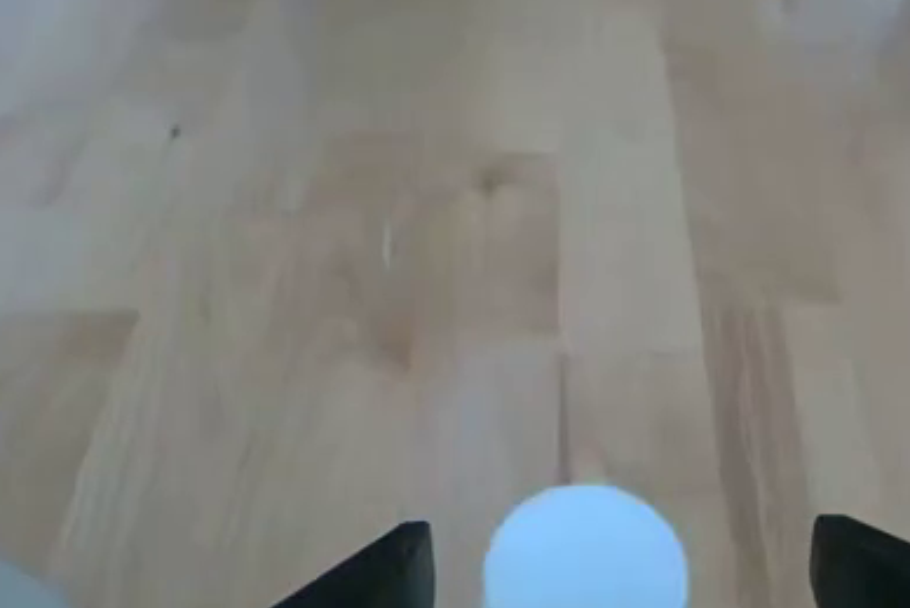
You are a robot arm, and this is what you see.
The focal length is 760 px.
Is the robot's tool lined up with the round cap at [585, 564], allowing 4 cm of error? yes
Along the direction of approach, how far does the round cap at [585, 564] lie ahead of the tips? Tell me briefly. About 1.7 cm.
